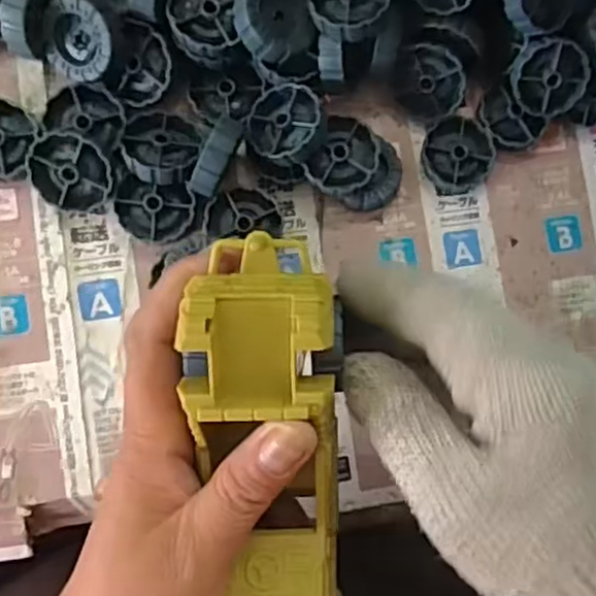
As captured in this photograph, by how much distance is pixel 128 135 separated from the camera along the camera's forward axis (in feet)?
1.17

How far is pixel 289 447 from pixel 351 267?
2.80 inches

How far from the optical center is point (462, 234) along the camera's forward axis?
36.7cm

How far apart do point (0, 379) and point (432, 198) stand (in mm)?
239

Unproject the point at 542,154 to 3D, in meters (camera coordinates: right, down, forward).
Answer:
(0.138, -0.081, 0.374)

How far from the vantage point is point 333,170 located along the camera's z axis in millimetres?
349

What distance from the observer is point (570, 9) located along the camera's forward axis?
0.34 metres

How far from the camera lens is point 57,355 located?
1.170ft

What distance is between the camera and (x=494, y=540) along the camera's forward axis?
8.42 inches

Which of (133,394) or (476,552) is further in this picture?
(133,394)

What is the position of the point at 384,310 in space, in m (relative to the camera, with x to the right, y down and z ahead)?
(0.032, 0.005, 0.248)

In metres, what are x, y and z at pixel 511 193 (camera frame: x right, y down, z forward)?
(0.120, -0.058, 0.372)

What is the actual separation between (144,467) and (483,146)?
240mm

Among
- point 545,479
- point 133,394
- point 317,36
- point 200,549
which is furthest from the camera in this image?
point 317,36

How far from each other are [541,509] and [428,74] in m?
0.23

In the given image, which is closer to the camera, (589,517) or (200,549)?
(589,517)

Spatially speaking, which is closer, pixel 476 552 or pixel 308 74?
pixel 476 552

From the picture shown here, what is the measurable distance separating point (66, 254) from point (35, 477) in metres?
0.11

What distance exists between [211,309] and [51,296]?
153mm

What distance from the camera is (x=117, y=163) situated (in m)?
0.36

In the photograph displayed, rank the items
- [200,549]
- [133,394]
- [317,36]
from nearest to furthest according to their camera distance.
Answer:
[200,549], [133,394], [317,36]

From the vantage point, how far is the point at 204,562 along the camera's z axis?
0.24 m

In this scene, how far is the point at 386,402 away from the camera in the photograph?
0.789 ft
